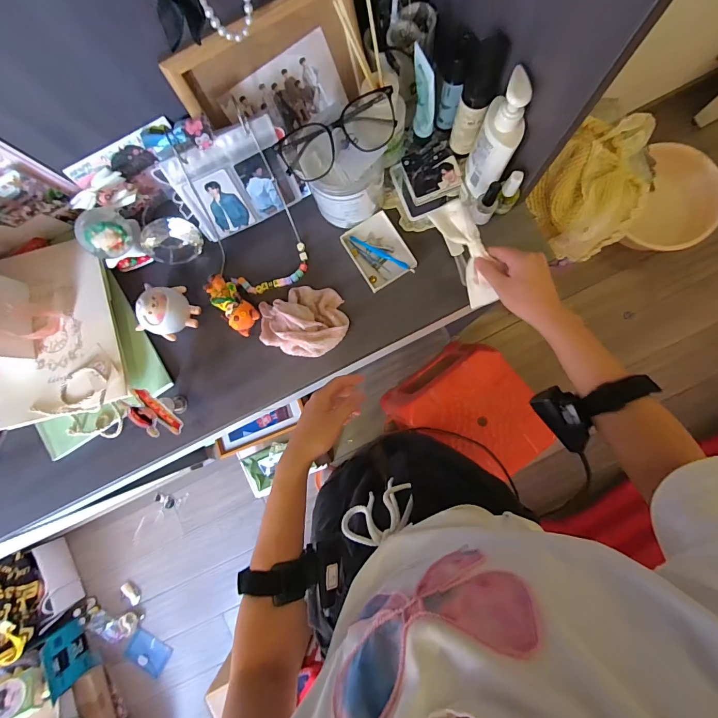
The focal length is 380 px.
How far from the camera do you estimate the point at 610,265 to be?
1.226 metres

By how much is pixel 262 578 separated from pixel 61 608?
49.77 inches

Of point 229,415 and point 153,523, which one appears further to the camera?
point 153,523

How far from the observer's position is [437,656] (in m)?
0.197

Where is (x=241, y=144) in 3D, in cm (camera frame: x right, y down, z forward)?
(-13.9, -25.4, 44.4)

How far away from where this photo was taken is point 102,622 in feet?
4.088

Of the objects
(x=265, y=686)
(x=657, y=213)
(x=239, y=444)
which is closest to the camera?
(x=265, y=686)

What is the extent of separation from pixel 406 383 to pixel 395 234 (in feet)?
2.319

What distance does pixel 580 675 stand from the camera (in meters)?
0.169

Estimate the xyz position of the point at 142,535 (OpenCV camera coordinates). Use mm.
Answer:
(-716, 582, 1240)

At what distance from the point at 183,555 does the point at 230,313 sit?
1.154 metres

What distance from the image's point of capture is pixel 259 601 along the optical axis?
1.162 ft

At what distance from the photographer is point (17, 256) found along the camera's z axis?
0.530 meters

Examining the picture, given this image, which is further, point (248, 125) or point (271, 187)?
point (271, 187)

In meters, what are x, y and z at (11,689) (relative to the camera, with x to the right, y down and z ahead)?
(-0.957, 0.909, 1.033)

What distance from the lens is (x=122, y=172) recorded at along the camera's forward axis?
499 mm

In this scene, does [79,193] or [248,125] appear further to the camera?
[79,193]

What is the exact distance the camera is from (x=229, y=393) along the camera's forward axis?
55.0 cm

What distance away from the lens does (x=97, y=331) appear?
52.2cm

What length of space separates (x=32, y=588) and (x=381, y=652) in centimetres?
142.9

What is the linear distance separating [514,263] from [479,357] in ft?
1.509

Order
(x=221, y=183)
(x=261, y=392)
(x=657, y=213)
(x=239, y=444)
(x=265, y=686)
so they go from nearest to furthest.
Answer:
(x=265, y=686) < (x=221, y=183) < (x=261, y=392) < (x=239, y=444) < (x=657, y=213)

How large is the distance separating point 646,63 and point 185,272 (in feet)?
5.234
